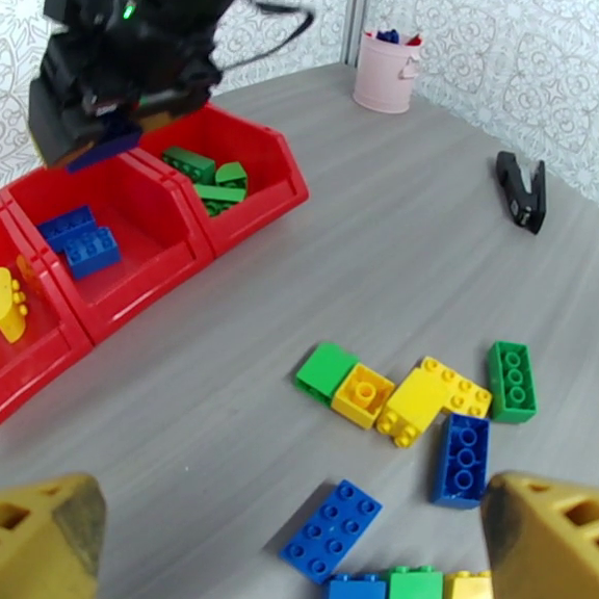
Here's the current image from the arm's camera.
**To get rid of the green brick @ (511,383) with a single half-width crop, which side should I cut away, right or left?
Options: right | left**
right

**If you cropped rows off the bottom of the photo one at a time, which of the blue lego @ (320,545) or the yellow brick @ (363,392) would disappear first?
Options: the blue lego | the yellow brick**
the blue lego

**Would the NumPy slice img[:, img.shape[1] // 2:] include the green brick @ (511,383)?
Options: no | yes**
yes

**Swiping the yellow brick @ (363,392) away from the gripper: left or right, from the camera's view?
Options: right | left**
right

